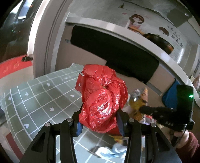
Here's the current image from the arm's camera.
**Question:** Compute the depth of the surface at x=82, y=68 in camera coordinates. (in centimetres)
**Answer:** 47.7 centimetres from the camera.

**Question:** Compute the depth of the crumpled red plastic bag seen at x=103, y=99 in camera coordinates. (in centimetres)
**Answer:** 9.1 centimetres from the camera.

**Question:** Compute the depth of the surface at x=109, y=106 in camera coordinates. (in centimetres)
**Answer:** 9.2 centimetres from the camera.

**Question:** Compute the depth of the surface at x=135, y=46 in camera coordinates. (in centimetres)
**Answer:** 36.4 centimetres from the camera.

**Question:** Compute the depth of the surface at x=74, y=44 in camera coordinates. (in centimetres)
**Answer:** 51.3 centimetres from the camera.

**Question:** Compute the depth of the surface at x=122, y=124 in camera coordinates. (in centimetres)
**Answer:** 7.3 centimetres from the camera.

